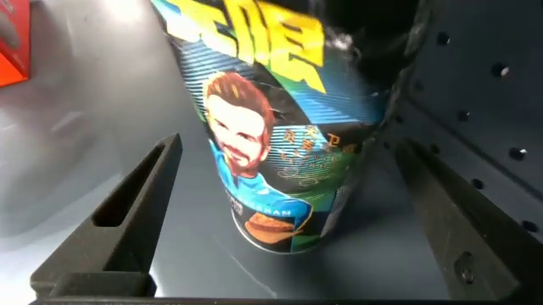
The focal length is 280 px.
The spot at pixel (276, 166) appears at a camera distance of 9.2 cm.
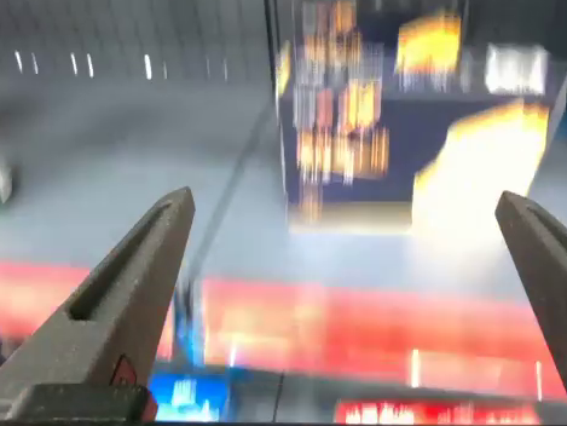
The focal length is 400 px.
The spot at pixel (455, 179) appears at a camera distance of 26.5 cm.
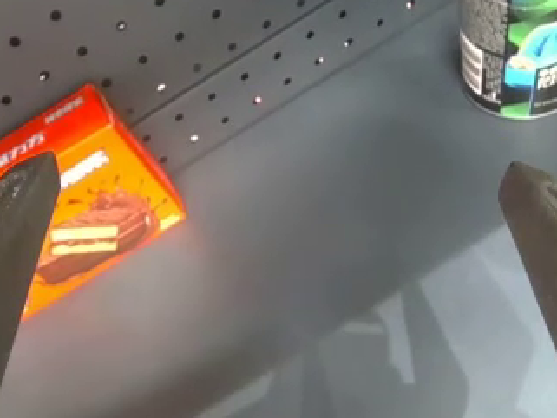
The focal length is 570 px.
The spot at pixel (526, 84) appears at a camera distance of 31.5 cm.
